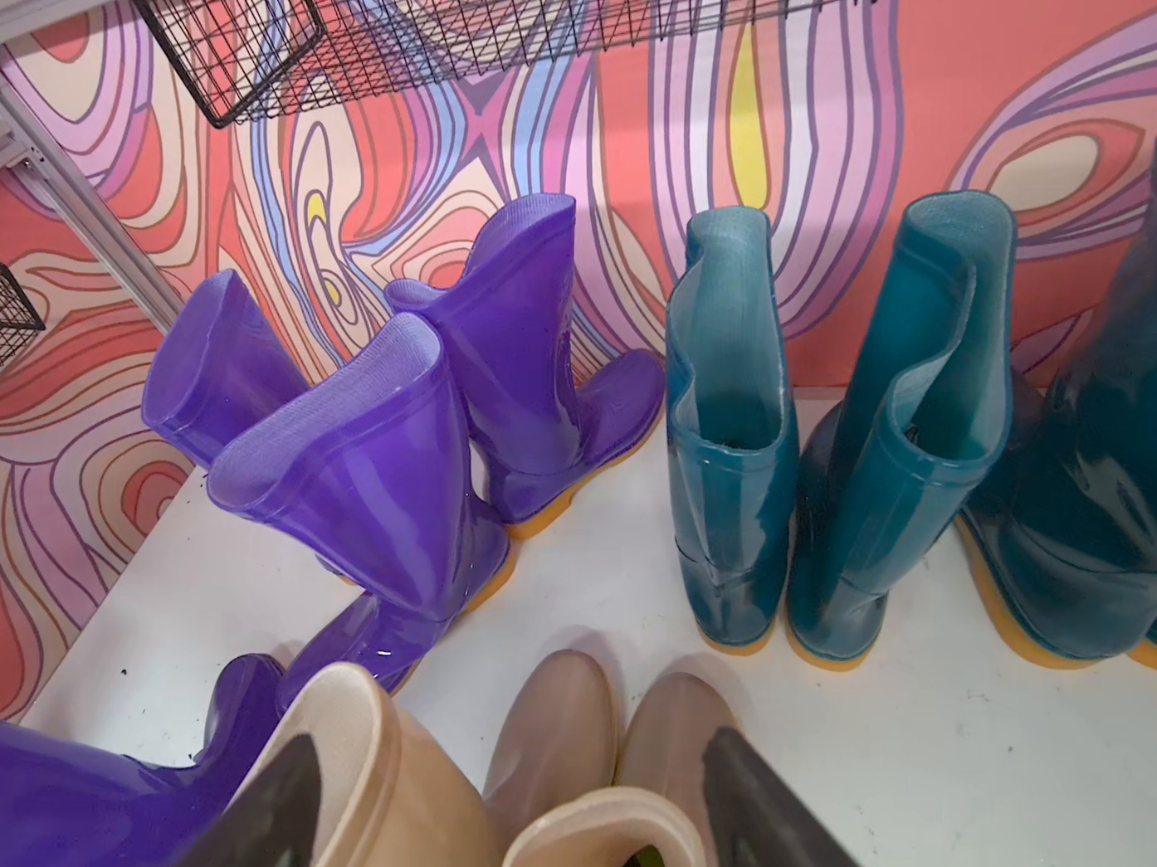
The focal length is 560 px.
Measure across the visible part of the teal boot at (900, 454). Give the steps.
Physical size: about 28.2 cm
Endpoints: (813, 662), (1006, 207)
Size in the image = sqrt((1006 - 813)^2 + (662 - 207)^2) = 494 px
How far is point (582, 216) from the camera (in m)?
0.540
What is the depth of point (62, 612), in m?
0.686
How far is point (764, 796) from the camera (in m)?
0.075
